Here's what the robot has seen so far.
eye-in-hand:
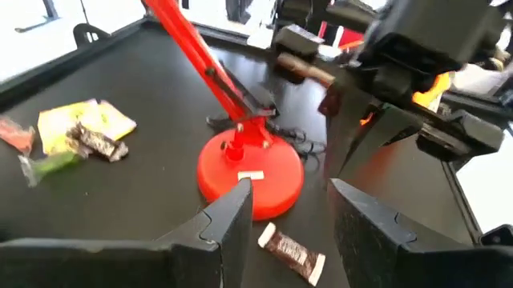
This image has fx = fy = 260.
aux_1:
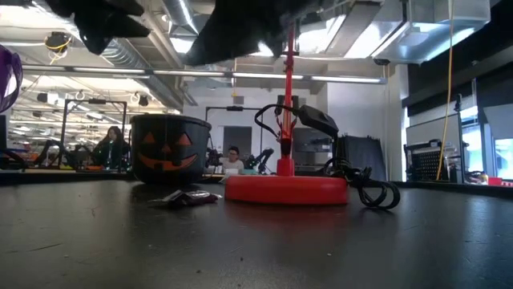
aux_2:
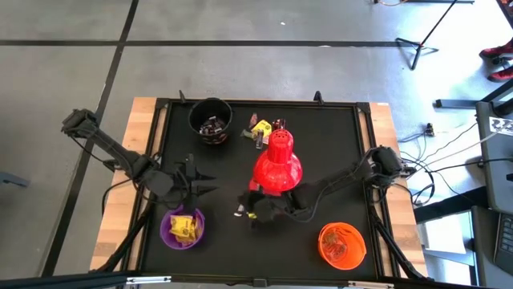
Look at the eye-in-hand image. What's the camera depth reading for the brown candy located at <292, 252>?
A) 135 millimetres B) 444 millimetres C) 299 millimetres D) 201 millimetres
C
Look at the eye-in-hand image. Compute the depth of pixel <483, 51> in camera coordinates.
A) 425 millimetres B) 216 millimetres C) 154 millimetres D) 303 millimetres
C
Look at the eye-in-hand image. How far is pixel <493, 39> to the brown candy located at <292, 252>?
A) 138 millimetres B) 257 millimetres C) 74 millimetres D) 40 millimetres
B
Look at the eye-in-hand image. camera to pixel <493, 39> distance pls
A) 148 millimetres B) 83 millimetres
A
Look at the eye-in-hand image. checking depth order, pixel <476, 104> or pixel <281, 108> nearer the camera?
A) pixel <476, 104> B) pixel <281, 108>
B
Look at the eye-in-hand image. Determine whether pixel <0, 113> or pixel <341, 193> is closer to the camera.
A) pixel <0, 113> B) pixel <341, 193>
B
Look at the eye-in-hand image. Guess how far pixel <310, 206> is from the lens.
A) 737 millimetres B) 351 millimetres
B
